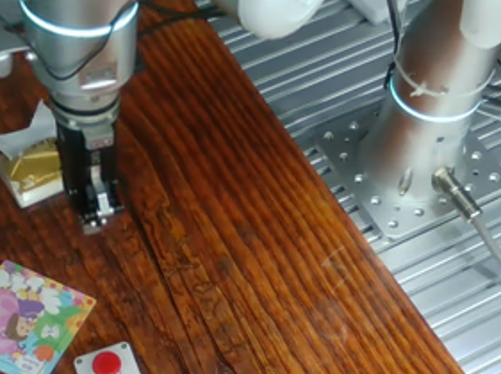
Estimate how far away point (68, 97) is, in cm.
74.8
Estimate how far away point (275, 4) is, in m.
0.65
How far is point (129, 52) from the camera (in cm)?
73.9
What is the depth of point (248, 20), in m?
0.66
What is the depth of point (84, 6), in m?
0.67
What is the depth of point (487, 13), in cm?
91.4
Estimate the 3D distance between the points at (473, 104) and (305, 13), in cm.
47.0
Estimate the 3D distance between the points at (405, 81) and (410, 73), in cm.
1.8
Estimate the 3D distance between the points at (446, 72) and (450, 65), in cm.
1.2
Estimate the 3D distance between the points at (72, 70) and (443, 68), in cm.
50.0
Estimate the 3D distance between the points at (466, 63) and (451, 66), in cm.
1.7
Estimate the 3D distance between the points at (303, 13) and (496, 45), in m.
0.41
